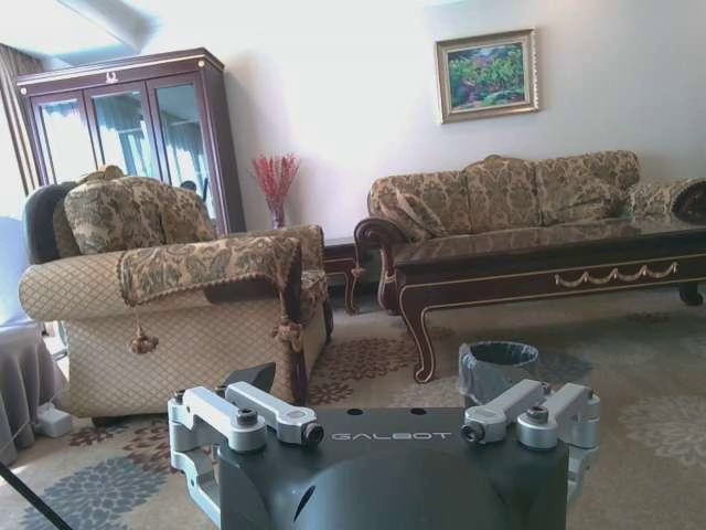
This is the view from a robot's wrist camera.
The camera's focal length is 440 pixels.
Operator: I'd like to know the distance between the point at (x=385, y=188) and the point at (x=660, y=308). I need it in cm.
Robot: 198.3 centimetres.
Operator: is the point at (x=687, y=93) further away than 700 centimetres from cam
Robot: No.
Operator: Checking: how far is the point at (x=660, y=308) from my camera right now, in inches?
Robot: 93.5 inches.
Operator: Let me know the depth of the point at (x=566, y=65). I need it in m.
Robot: 3.501 metres.
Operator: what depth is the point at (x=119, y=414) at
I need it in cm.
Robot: 167.7 centimetres.
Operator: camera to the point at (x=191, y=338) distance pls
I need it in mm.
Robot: 1601 millimetres.
